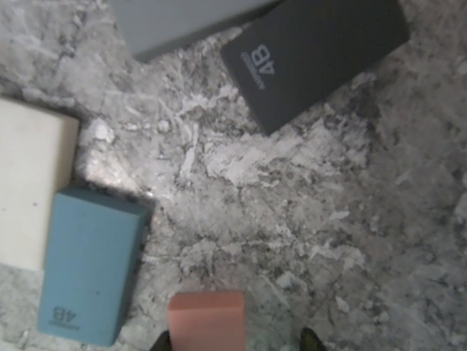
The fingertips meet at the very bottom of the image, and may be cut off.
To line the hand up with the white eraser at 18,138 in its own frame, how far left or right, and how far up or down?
6.2 cm to the left and 6.8 cm up
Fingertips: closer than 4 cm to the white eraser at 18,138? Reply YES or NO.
NO
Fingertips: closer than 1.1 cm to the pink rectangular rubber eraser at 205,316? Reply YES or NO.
NO
